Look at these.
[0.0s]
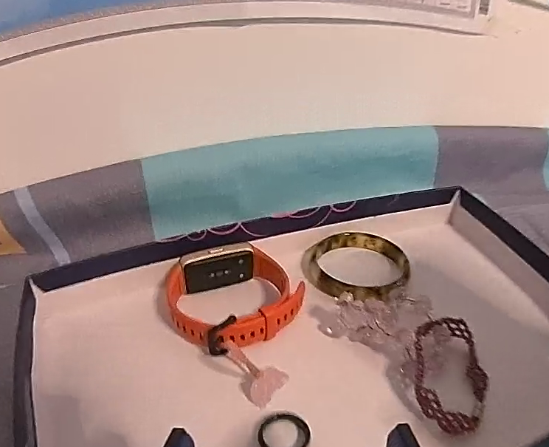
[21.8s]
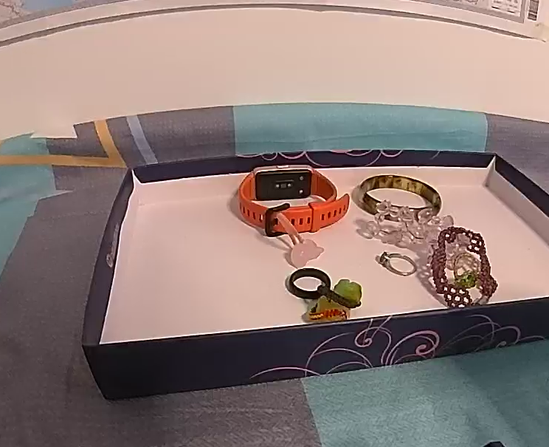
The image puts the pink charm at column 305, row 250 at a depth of 0.257 m.
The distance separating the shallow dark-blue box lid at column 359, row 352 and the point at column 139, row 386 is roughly 0.094 m.
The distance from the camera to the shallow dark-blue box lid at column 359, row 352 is 0.183 m.
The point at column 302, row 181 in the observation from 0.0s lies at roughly 0.357 m from the camera.
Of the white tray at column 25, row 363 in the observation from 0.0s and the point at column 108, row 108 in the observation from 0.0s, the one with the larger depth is the point at column 108, row 108 in the observation from 0.0s.
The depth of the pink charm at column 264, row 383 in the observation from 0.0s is 0.194 m.
